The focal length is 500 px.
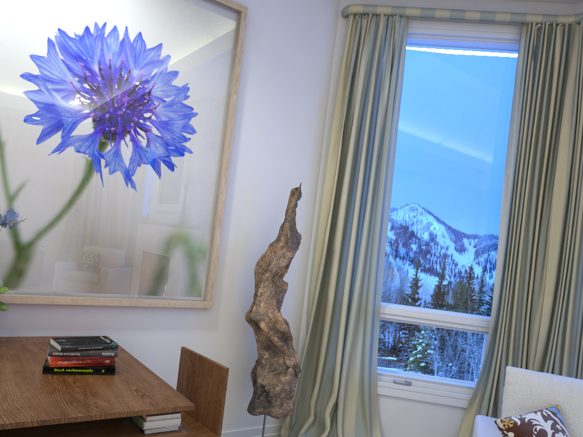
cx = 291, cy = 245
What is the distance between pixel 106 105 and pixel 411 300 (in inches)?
71.7

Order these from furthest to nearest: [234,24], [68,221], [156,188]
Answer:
[234,24] > [156,188] > [68,221]

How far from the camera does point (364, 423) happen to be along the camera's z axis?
267cm

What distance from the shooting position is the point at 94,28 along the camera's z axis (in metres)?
2.05

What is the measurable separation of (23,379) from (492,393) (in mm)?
2152

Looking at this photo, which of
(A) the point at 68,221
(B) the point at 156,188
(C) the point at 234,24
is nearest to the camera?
(A) the point at 68,221

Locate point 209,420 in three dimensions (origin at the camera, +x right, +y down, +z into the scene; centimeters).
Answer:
(-31, 66, 189)

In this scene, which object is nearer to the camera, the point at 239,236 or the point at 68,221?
the point at 68,221

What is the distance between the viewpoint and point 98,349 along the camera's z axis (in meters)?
1.62

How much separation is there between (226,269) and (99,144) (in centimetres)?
82

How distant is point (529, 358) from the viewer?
8.40 feet

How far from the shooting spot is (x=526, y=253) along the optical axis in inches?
103

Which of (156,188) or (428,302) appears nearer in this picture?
(156,188)

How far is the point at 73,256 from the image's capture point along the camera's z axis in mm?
2073

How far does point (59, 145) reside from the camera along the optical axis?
201cm

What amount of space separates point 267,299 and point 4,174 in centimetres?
120

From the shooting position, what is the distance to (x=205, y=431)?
1.87 m

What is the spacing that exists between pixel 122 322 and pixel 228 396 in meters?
0.69

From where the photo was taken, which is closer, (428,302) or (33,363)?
(33,363)

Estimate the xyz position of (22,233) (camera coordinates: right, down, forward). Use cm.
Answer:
(-105, -5, 196)

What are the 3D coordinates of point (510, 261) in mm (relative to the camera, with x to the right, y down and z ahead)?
(1132, 82, 2599)

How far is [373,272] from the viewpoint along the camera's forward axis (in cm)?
266

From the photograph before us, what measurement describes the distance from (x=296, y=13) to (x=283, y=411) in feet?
6.58
